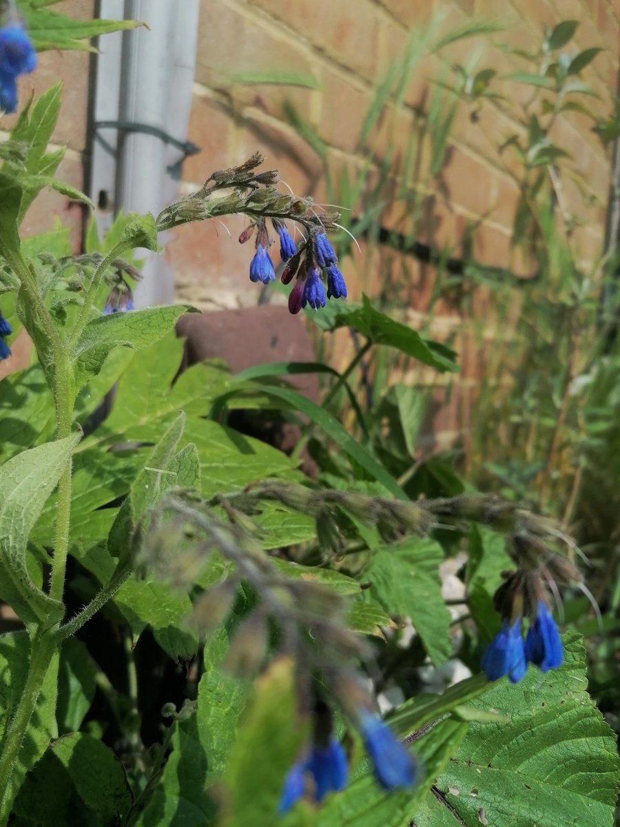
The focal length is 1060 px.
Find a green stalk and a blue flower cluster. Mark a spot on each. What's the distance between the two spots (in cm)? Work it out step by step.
Green stalk: pixel (94, 293), depth ≈ 42.0 cm
Blue flower cluster: pixel (335, 764), depth ≈ 31.8 cm
Gap in the image plane ≈ 18.0 cm
Depth gap = 42.0 − 31.8 = 10.2 cm
Straight-line distance = √(gap in the image plane² + depth gap²) = √(18.0² + 10.2²) = 20.7 cm
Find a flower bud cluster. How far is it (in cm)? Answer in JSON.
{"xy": [278, 210], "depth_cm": 44.1}
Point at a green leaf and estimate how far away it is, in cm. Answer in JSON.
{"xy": [338, 435], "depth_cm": 57.0}
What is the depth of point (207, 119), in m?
0.730
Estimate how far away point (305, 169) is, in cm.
84.7
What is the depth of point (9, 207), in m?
0.379
